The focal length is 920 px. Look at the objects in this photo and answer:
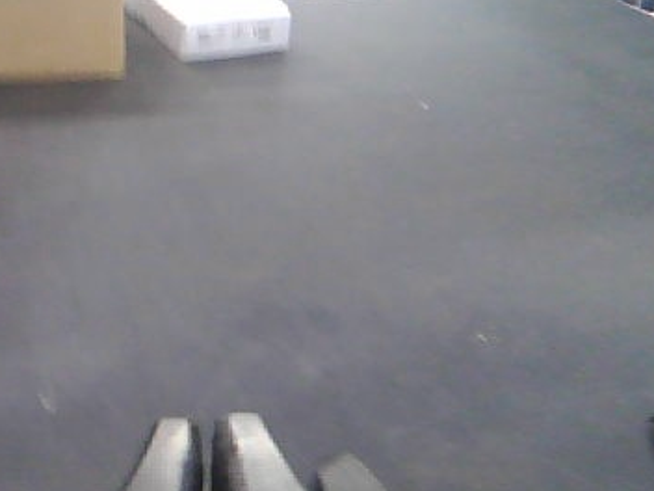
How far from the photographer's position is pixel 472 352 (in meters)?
0.59

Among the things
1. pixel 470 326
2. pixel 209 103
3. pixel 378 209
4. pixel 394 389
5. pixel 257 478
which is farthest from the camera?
pixel 209 103

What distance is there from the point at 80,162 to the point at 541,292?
0.40 m

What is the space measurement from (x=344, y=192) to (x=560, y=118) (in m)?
0.31

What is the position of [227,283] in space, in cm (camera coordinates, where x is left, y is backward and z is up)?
(6.9, -63.5, -2.7)

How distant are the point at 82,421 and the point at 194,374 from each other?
75 millimetres

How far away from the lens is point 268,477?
0.10 meters

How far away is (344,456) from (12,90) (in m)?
0.63

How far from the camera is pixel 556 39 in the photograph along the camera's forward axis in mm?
1224

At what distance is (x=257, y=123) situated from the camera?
2.961ft

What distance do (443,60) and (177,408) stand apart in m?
0.72

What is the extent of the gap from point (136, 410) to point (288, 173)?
34.4 centimetres

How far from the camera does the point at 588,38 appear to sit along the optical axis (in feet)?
4.04

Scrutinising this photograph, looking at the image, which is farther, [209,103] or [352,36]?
[352,36]

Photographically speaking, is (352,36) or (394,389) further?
(352,36)

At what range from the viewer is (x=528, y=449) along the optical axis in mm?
518

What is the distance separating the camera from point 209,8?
108.4 cm

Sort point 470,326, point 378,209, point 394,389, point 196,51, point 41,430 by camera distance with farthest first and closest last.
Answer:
1. point 196,51
2. point 378,209
3. point 470,326
4. point 394,389
5. point 41,430

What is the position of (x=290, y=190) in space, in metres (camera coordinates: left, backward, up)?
(0.031, -0.775, 0.046)

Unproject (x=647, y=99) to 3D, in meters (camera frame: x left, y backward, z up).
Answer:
(-0.338, -1.040, 0.156)

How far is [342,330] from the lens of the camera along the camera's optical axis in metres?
0.60

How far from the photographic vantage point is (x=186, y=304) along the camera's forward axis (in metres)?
0.61

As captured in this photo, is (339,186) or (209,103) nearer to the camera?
(339,186)
